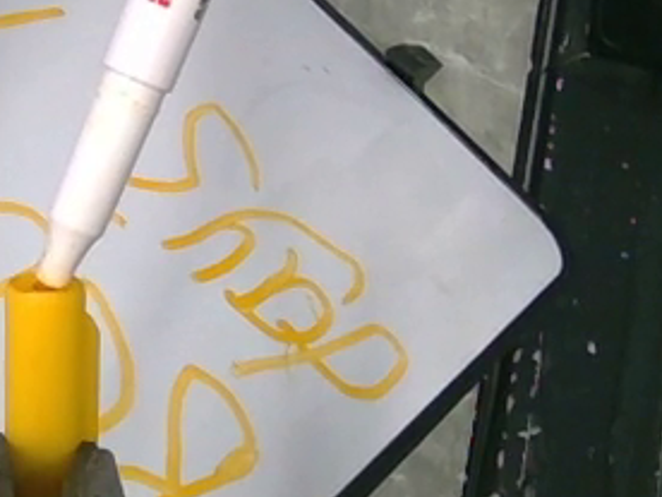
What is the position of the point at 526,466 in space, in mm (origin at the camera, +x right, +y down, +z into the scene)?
(71, 82, 407)

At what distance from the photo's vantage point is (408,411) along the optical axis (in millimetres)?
297

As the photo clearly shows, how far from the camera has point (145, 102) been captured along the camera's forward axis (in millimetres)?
130

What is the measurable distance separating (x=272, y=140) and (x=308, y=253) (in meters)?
0.048

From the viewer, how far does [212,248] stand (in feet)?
0.963

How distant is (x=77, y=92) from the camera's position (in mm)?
305

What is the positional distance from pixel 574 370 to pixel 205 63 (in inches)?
7.36

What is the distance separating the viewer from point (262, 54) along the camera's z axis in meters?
0.377

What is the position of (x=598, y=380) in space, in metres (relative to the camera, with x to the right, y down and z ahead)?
(0.099, 0.052, 0.425)

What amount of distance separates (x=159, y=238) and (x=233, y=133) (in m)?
0.064

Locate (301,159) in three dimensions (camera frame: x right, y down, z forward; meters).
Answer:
(-0.011, -0.029, 0.347)

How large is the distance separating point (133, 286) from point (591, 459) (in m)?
0.219

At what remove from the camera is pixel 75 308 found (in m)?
0.133

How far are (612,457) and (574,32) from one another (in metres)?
0.182

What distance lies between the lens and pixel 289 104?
14.35 inches

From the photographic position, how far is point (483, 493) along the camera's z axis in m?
0.402

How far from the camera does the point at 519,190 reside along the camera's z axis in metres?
0.417

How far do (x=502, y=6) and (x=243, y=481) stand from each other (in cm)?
29.9
